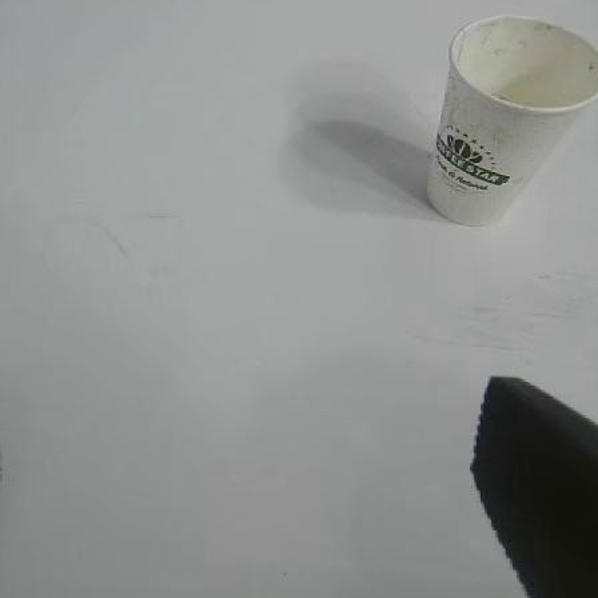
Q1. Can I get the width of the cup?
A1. Maybe 77 millimeters.

